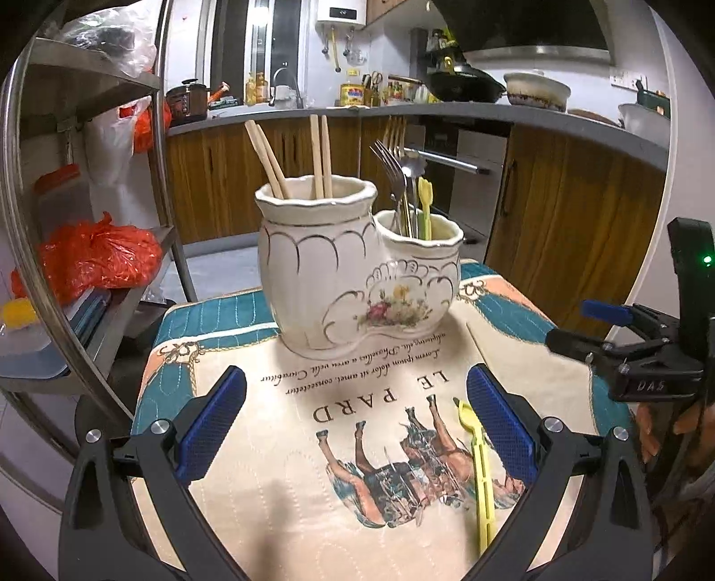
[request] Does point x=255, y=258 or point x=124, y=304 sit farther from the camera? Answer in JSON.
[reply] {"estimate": "point x=255, y=258"}
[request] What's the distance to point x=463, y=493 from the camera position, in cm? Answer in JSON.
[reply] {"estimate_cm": 12.8}
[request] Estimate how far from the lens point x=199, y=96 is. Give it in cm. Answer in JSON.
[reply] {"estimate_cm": 107.7}
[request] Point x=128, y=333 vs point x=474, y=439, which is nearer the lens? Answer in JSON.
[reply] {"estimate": "point x=474, y=439"}
